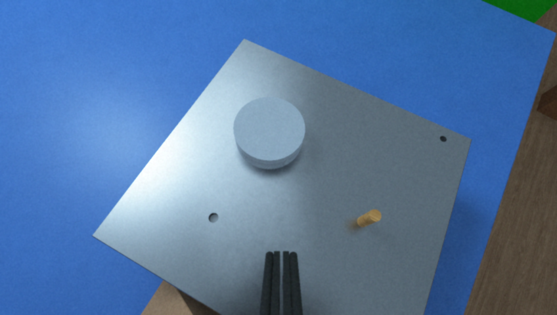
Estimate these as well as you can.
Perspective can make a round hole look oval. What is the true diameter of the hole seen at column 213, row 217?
0.006 meters
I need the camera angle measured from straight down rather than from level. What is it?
22 degrees
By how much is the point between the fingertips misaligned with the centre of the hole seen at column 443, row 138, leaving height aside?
0.145 meters
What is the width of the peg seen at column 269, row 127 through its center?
0.046 meters
